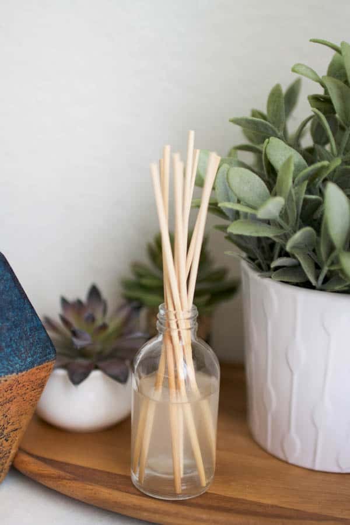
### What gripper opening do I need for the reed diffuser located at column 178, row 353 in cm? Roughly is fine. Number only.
5

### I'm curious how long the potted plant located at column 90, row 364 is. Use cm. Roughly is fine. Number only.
10

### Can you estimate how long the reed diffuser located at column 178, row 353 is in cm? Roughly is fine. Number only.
22

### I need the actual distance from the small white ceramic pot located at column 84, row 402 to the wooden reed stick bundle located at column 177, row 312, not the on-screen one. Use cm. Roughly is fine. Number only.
12

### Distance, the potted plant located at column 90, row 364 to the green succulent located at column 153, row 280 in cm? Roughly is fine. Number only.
10

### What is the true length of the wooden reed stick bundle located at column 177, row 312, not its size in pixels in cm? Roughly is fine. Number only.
21

